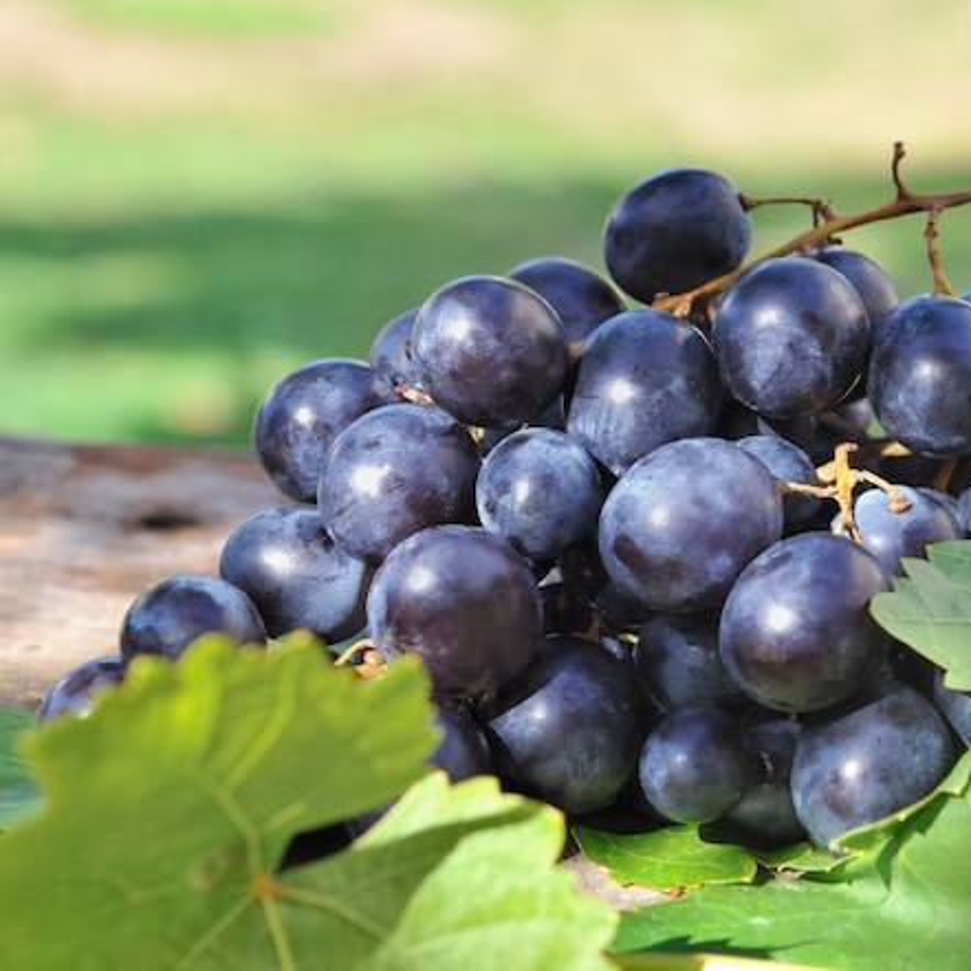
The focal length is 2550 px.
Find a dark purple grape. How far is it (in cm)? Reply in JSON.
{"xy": [688, 522], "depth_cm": 30.6}
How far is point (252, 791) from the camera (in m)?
0.260
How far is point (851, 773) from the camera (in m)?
0.304
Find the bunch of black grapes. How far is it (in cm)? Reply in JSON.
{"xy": [644, 522], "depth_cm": 30.8}
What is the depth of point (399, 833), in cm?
26.7
